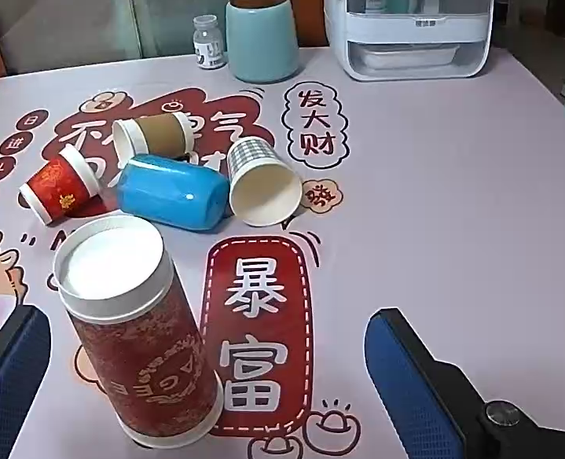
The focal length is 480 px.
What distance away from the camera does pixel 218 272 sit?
0.47 metres

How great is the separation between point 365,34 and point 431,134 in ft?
0.59

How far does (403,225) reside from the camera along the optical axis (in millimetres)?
506

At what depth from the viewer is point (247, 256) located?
48.3 centimetres

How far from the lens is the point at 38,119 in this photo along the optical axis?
710 millimetres

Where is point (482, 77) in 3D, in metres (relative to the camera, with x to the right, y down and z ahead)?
(0.349, -0.248, 0.746)

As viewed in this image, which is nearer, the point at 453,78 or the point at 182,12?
the point at 453,78

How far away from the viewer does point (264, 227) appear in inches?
20.11

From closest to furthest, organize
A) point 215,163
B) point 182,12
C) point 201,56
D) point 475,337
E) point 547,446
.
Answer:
point 547,446
point 475,337
point 215,163
point 201,56
point 182,12

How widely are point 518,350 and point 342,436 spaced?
0.18 m

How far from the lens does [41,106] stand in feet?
2.42

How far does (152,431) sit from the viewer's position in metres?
0.32

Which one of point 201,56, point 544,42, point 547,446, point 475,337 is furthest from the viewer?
point 544,42

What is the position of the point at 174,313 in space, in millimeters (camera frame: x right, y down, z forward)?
(-60, 48, 264)

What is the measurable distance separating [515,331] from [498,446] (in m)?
0.37

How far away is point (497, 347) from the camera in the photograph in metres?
0.39

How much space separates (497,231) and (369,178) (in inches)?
6.46

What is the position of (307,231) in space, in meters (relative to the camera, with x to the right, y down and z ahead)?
(0.026, 0.002, 0.505)

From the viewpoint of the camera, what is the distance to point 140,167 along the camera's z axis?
0.49 meters

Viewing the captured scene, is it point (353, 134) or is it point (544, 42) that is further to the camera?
point (544, 42)

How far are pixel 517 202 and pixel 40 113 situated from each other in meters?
0.73

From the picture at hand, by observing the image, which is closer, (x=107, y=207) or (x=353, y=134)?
(x=107, y=207)
